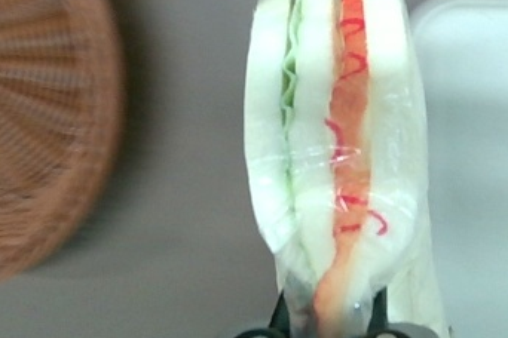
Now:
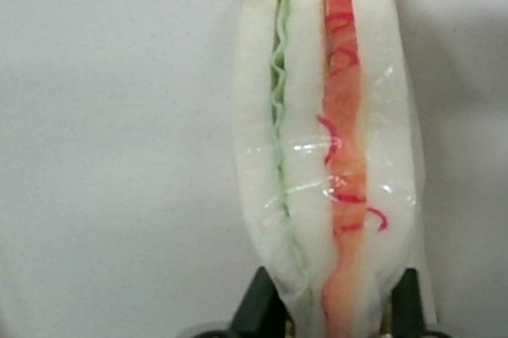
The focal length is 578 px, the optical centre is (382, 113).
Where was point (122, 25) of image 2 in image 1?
out of view
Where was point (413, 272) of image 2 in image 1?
on the gripper
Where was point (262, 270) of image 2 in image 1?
on the gripper
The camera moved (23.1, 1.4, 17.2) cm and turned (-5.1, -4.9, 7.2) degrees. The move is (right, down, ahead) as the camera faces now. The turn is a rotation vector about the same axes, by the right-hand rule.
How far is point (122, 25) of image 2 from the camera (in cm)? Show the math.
In image 1: out of view, so can't triangulate
Depth by eye ≈ 20.0 cm
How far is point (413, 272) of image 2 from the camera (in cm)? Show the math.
In image 1: it moves with the camera, so can't triangulate
Depth by eye ≈ 15.3 cm
